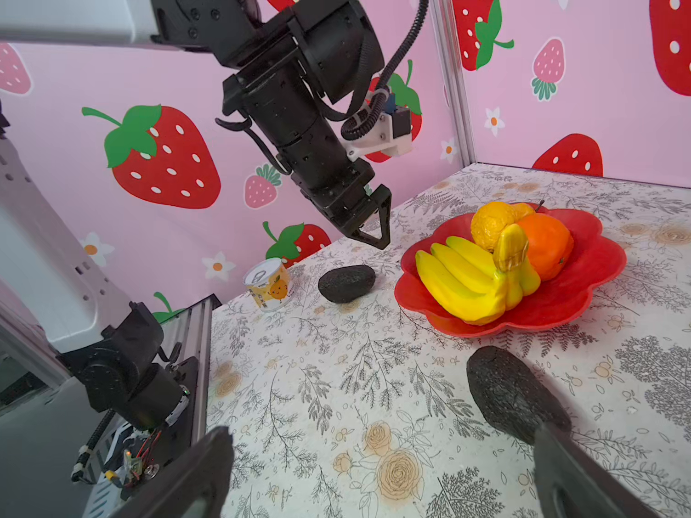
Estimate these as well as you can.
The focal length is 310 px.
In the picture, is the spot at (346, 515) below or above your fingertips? The spot at (346, 515) appears below the fingertips in the picture.
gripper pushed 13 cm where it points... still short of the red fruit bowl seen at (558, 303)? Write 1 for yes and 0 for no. 1
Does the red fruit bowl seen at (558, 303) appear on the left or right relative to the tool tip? Right, as far as I can tell.
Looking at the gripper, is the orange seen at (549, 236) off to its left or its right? Easy: right.
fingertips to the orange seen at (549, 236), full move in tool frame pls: The fingertips will meet the orange seen at (549, 236) after a gripper-frame move of 19.1 cm to the right, 3.9 cm down and 26.3 cm forward.
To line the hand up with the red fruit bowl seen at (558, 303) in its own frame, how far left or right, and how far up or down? Shift 18.4 cm to the right and 8.6 cm down.
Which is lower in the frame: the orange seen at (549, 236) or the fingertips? In the frame, the fingertips appear lower than the orange seen at (549, 236).
